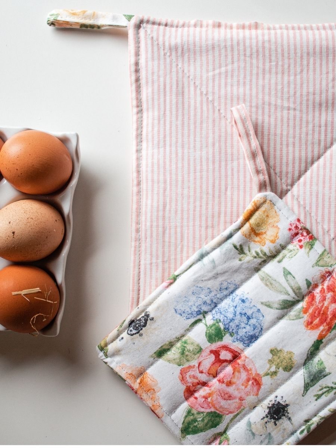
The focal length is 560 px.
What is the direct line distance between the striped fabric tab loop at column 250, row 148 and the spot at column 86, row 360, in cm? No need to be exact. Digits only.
21
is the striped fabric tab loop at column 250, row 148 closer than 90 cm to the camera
Yes
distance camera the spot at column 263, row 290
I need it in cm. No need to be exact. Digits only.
42
